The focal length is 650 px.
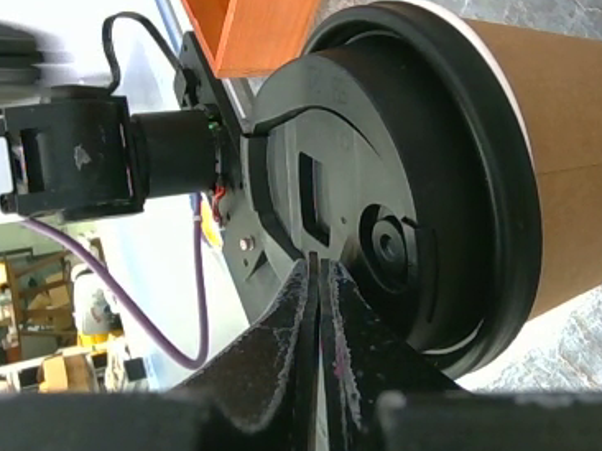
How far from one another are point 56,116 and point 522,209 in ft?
1.16

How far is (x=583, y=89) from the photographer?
0.13 meters

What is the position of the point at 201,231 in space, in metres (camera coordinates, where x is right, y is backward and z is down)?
(-0.087, -0.573, 0.004)

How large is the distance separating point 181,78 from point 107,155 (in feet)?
0.47

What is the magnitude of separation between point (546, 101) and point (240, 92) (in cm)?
35.8

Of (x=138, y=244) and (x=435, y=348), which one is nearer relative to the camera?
(x=435, y=348)

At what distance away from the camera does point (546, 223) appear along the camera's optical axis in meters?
0.12

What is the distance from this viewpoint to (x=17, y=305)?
17.235 feet

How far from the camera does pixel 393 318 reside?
0.13 metres

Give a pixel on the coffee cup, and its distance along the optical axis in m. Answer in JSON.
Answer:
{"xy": [597, 167], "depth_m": 0.127}

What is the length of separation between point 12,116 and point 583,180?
1.198 feet

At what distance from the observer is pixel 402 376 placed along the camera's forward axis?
0.08m

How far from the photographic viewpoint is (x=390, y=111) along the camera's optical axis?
0.12 meters

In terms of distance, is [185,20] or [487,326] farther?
[185,20]

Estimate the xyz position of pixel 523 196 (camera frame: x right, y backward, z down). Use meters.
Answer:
(0.040, -0.114, -0.005)

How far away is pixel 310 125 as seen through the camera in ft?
0.48

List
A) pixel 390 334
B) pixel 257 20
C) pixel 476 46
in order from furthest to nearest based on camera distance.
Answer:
pixel 257 20, pixel 476 46, pixel 390 334

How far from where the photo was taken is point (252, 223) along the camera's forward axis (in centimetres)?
44.7
